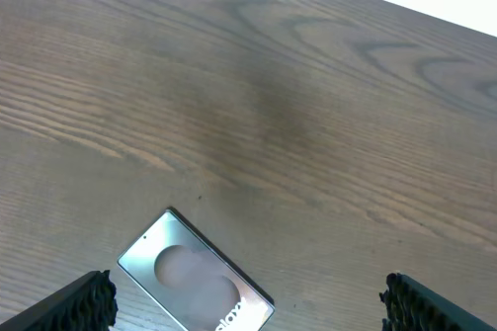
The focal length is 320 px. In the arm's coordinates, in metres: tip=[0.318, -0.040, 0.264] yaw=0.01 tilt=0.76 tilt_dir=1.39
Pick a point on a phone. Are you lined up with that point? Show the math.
Phone: at (205, 291)
Going straight down, the gripper lands at: (210, 278)
Offset right in the image ≈ -0.005 m
Offset up in the image ≈ -0.014 m
Image right, in the arm's axes = (cos(yaw), sin(yaw)) = (cos(0.01), sin(0.01)) = (1.000, 0.010)
Image up, in the arm's axes = (-sin(yaw), cos(yaw)) = (-0.010, 1.000)
Move = offset right × image right + offset up × image up = -0.005 × (1.000, 0.010) + (-0.014) × (-0.010, 1.000) = (-0.005, -0.014) m
Goal = tip + move = (0.318, -0.040) + (-0.005, -0.014) = (0.313, -0.054) m
Length of the move = √((-0.005)² + (-0.014)²) = 0.015 m
Lined up (within 0.02 m)? 0.015 < 0.02, so yes
